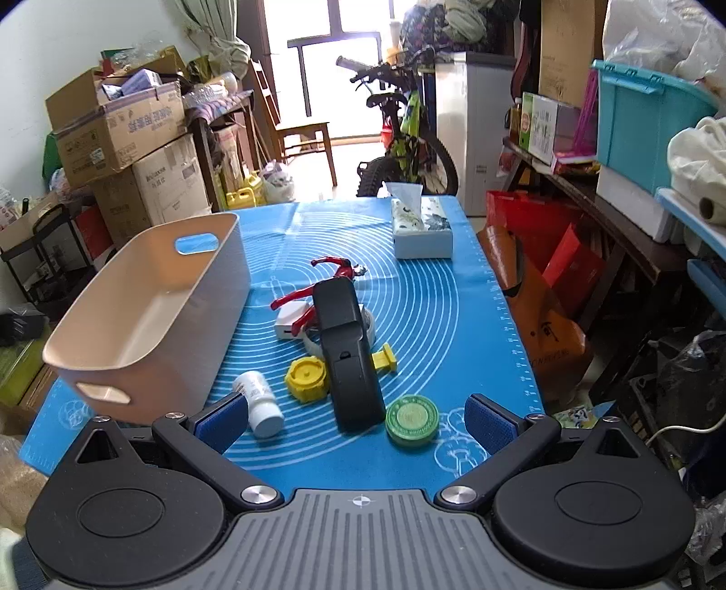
How far away does the bicycle near (409, 136) sit from the point where this was shot? (in inches) About 42.0 in.
ok so the surface at (323, 274) and the surface at (496, 385), which one is further away from the camera in this shot The surface at (323, 274).
how far the surface at (213, 226) from the bicycle near (409, 136)
(in inches) About 34.4 in.
which one is more distant the surface at (507, 190) or the surface at (306, 481) The surface at (507, 190).
Please tell me the depth of the surface at (213, 226) as seen from the camera. (in inches) About 18.5 in.
Depth to the surface at (549, 579), please. (in inches) About 1.4 in.
